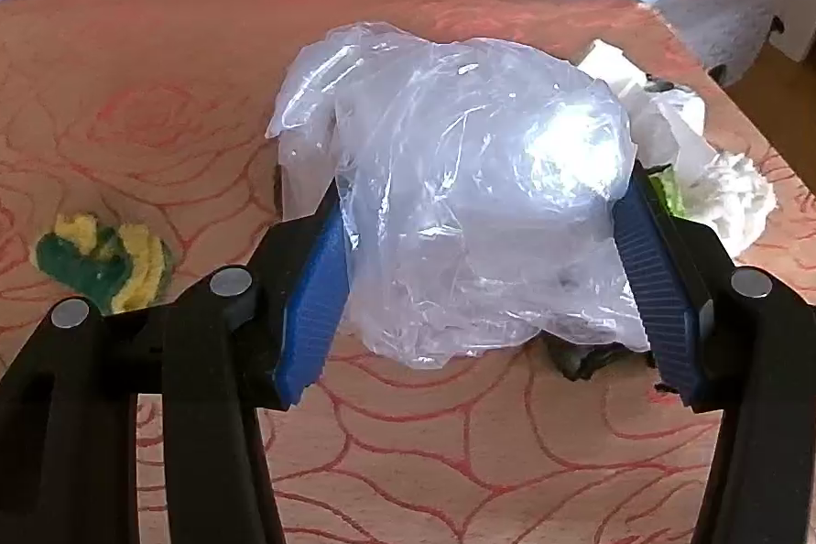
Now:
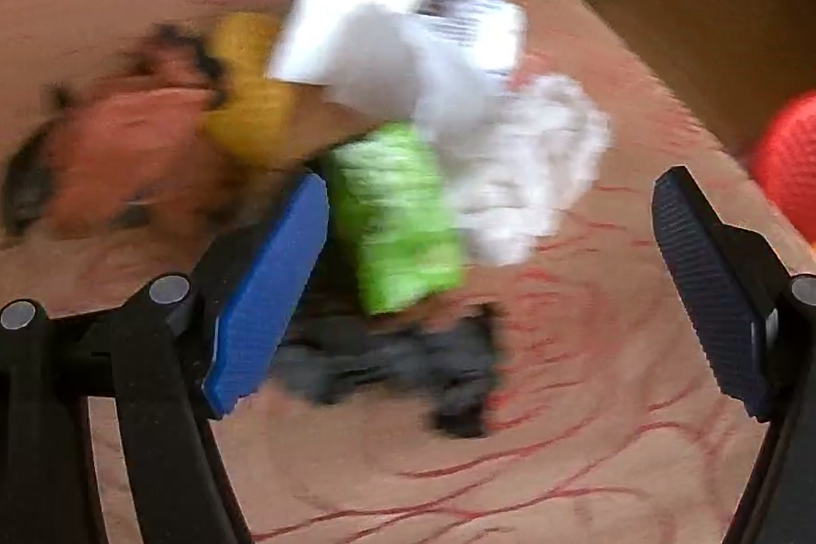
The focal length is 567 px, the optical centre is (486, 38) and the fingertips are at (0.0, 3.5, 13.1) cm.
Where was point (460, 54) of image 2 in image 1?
[689, 125]
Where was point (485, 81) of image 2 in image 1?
[706, 148]
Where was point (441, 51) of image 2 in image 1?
[679, 123]
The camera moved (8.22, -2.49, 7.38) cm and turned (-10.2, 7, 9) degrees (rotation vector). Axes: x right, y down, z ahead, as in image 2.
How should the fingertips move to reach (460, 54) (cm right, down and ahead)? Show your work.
In image 1: (689, 125)
Lens distortion: too large to triangulate
Depth ≈ 21.5 cm
Right of the camera = (x - centre x) * depth / focal length = (460 - 486) * 21.5 / 567 = -1.0 cm
Down from the camera = (y - centre y) * depth / focal length = (54 - 38) * 21.5 / 567 = 0.6 cm
Offset = (right, down, depth) - fingertips = (-1.0, 0.6, 21.5) - (0.0, 3.5, 13.1) = (-1.0, -2.9, 8.4) cm
Between the fingers? no
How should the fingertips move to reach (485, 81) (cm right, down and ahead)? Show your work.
In image 1: (706, 148)
Lens distortion: too large to triangulate
Depth ≈ 21.1 cm
Right of the camera = (x - centre x) * depth / focal length = (485 - 486) * 21.1 / 567 = 0.0 cm
Down from the camera = (y - centre y) * depth / focal length = (81 - 38) * 21.1 / 567 = 1.6 cm
Offset = (right, down, depth) - fingertips = (0.0, 1.6, 21.1) - (0.0, 3.5, 13.1) = (0.0, -1.9, 8.0) cm
Between the fingers? no
